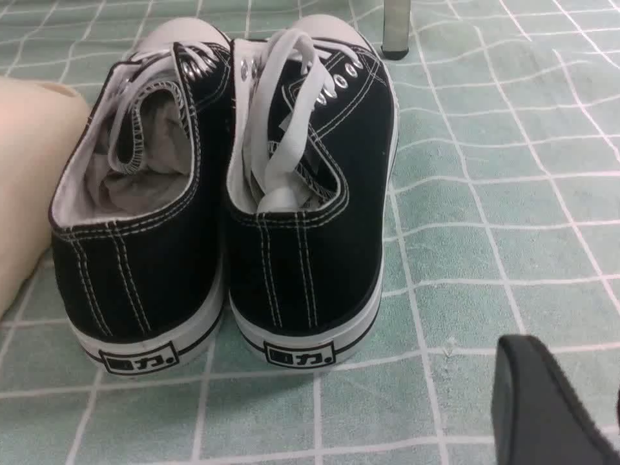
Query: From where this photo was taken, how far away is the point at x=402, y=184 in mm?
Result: 352 millimeters
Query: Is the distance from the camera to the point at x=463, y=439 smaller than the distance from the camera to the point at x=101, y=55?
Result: yep
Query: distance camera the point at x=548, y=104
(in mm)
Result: 402 millimeters
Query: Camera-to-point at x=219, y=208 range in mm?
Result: 244 millimeters
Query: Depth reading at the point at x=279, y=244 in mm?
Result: 210 millimeters
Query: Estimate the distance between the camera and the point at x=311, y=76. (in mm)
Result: 228 millimeters
